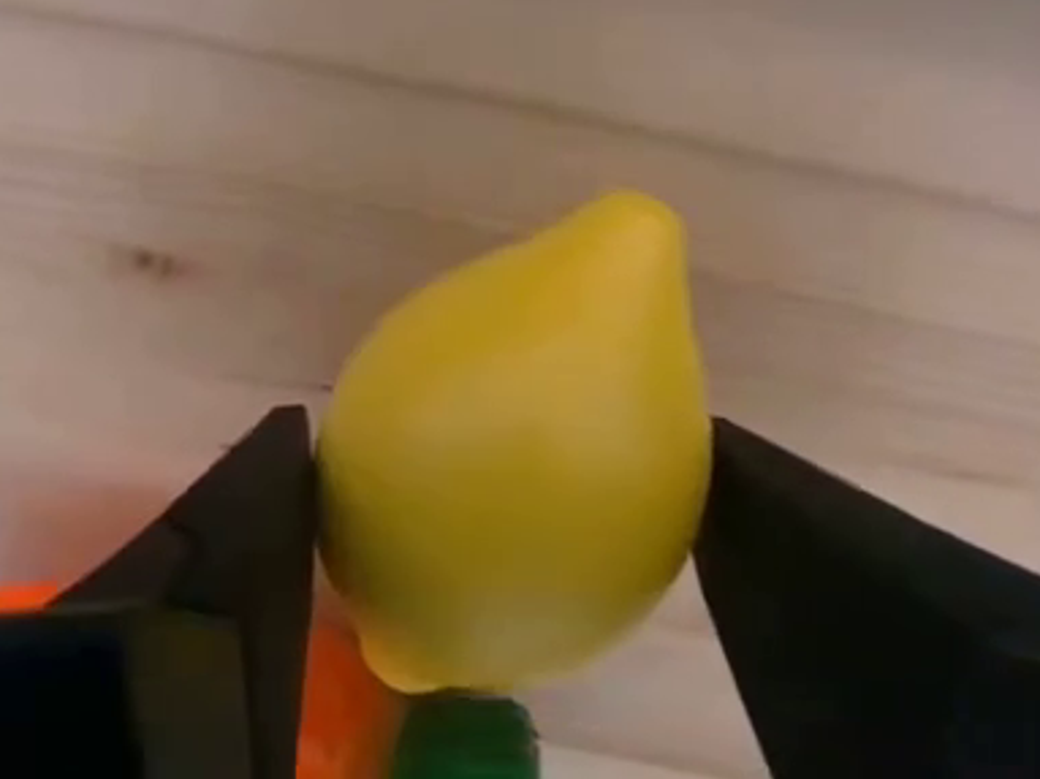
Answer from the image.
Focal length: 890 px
<question>I'm wondering whether the yellow lemon-shaped fruit at (x=511, y=441) is less wide than 20 millimeters. Reply YES or NO.</question>
<answer>NO</answer>
